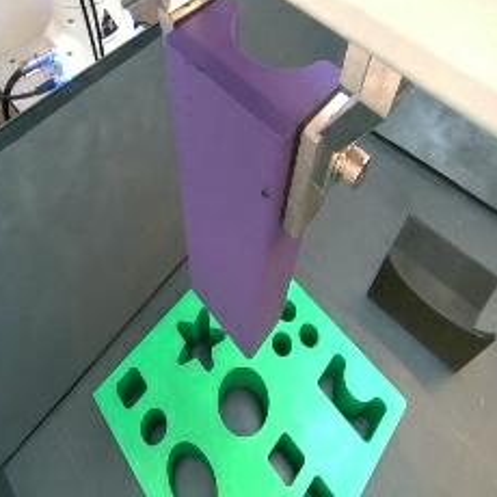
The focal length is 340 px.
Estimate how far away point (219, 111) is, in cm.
12.7
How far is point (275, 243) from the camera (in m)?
0.156
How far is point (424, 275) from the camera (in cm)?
45.7
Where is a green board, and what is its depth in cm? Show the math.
Location: (329, 415)
Edge pixels: (98, 390), (396, 390)
Span in the image = 396 - 98 = 298 px
Physical span ≈ 30.9 cm
Depth = focal length × physical span / span in the image = 340 × 30.9 / 298 = 35.3 cm
